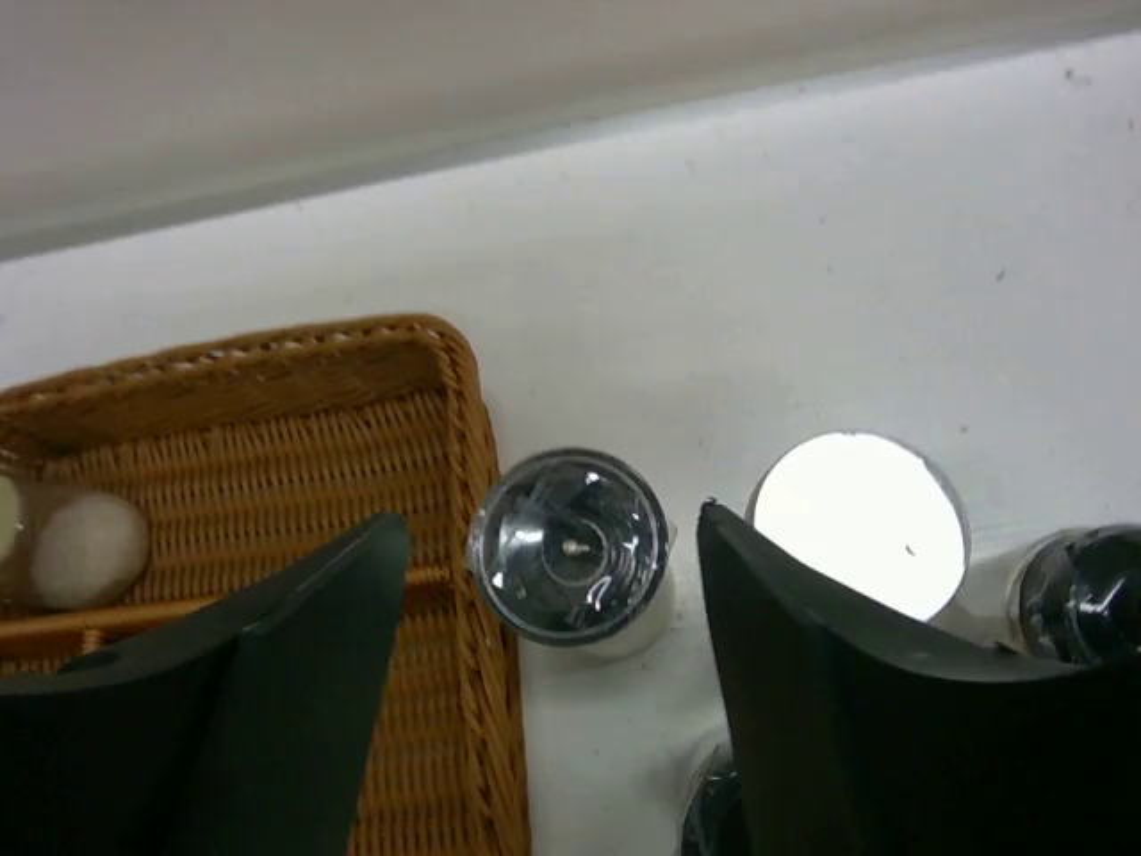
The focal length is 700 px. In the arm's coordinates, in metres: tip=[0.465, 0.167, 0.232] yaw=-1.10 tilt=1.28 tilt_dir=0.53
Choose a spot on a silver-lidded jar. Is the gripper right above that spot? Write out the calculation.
Silver-lidded jar: pixel (567, 543)
Going straight down, the gripper lands at: (601, 588)
Gap right in the image ≈ -0.009 m
Gap up in the image ≈ 0.015 m
Image right, in the arm's axes = (cos(yaw), sin(yaw)) = (cos(-1.10), sin(-1.10)) = (0.454, -0.891)
Image up, in the arm's axes = (-sin(yaw), cos(yaw)) = (0.891, 0.454)
Move = gap right · image right + gap up · image up = -0.009 · (0.454, -0.891) + 0.015 · (0.891, 0.454) = (0.009, 0.015) m
New position = tip + move = (0.465, 0.167) + (0.009, 0.015) = (0.474, 0.182) m
Length of the move = √(0.009² + 0.015²) = 0.017 m
Lined up (within 0.02 m)? 0.017 < 0.02, so yes
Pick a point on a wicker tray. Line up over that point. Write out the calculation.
Wicker tray: pixel (252, 444)
Going straight down, the gripper lands at: (601, 588)
Gap right in the image ≈ -0.209 m
Gap up in the image ≈ 0.107 m
Image right, in the arm's axes = (cos(yaw), sin(yaw)) = (cos(-1.10), sin(-1.10)) = (0.454, -0.891)
Image up, in the arm's axes = (-sin(yaw), cos(yaw)) = (0.891, 0.454)
Move = gap right · image right + gap up · image up = -0.209 · (0.454, -0.891) + 0.107 · (0.891, 0.454) = (0.000, 0.235) m
New position = tip + move = (0.465, 0.167) + (0.000, 0.235) = (0.465, 0.402) m
Length of the move = √(0.000² + 0.235²) = 0.235 m
Lined up already (within 0.02 m)? 0.235 ≥ 0.02, so no
